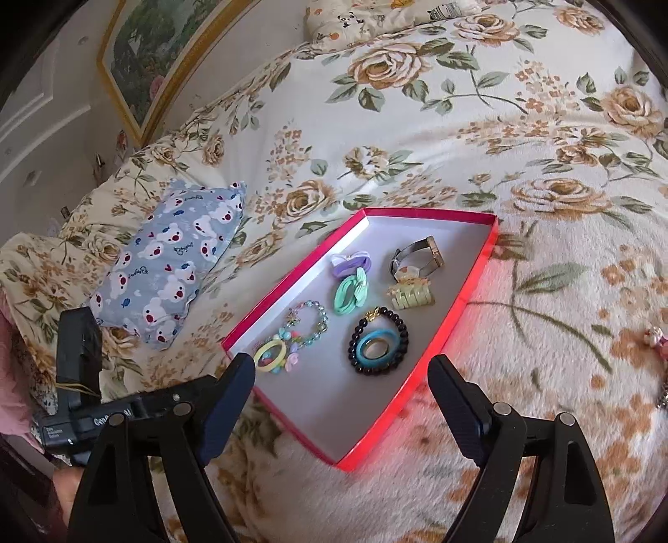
Would you say the point at (533, 176) lies more than 0.49 m from where the camera is?
Options: No | Yes
No

Would you say the point at (470, 361) lies more than 0.4 m from where the camera is?
Options: No | Yes
No

Would you say the point at (388, 315) lies more than 0.1 m from where the camera is?
Options: Yes | No
Yes

Would you say the point at (210, 237) lies more than 0.85 m from where the camera is?
Options: No | Yes
No

